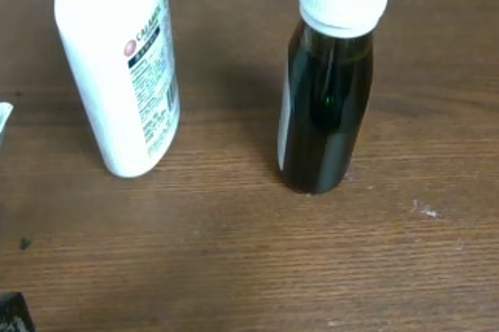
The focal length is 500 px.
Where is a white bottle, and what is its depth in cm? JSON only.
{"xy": [110, 3], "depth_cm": 16.7}
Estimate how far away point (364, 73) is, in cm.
19.1
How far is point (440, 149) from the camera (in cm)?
26.1
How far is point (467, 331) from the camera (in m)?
0.205
